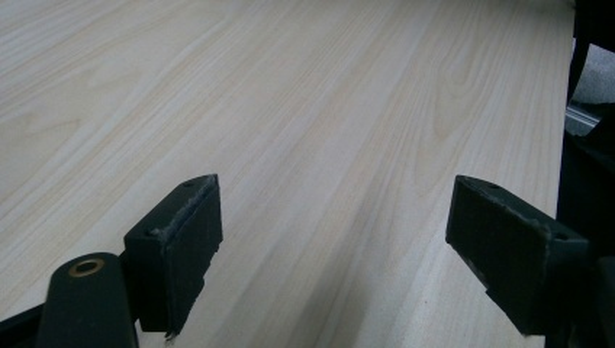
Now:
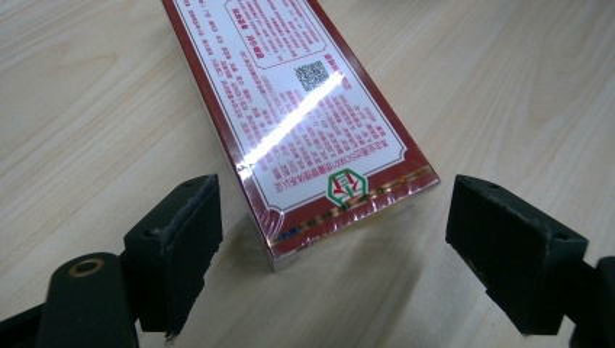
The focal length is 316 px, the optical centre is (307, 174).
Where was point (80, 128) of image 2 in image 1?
[51, 188]
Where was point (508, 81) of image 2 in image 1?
[415, 107]
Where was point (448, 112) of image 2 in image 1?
[372, 137]
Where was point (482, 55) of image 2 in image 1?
[393, 89]
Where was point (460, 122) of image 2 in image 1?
[382, 144]
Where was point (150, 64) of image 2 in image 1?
[112, 125]
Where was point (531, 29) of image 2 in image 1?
[428, 65]
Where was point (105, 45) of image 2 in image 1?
[67, 112]
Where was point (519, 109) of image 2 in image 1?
[427, 128]
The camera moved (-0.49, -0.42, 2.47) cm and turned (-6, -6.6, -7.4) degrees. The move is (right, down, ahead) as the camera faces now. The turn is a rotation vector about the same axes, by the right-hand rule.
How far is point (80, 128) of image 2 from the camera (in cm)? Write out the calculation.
Match in image 1: (51, 188)
Lens distortion: small
With the camera's turn undone = (51, 188) rotated by (6, 6.6, 7.4) degrees = (107, 127)
Parallax in x = 107 - 80 = 27 px
Pixels from centre = 107 - 307 = -200 px
Depth = (focal length · move right - pixels from centre · move ahead) / parallax = (316 · (-0.49) - (-200) · 2.47) / 27 = (-154.84 - (-494)) / 27 = 339.16 / 27 = 12.6 cm
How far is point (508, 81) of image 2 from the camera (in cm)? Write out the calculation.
Match in image 1: (415, 107)
Lens distortion: small
With the camera's turn undone = (415, 107) rotated by (6, 6.6, 7.4) degrees = (472, 85)
Parallax in x = 472 - 508 = -36 px
Pixels from centre = 472 - 307 = 165 px
Depth = (focal length · move right - pixels from centre · move ahead) / parallax = (316 · (-0.49) - 165 · 2.47) / (-36) = (-154.84 - 407.55) / (-36) = -562.39 / (-36) = 15.6 cm
